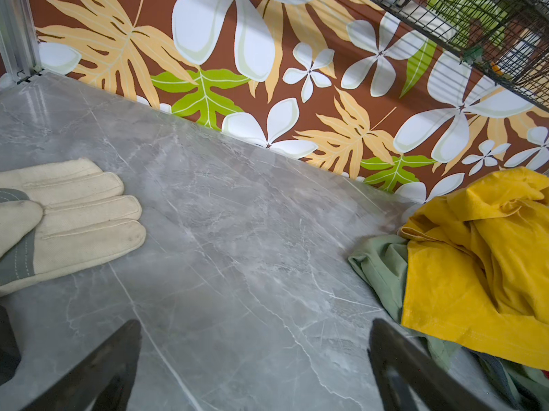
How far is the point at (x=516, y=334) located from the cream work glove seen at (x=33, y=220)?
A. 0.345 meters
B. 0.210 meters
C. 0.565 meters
C

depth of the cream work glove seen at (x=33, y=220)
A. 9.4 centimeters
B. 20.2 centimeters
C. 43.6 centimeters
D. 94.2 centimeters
B

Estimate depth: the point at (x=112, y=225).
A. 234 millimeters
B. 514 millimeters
A

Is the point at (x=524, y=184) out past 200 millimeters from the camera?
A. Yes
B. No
A

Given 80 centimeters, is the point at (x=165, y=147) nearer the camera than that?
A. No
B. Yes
B

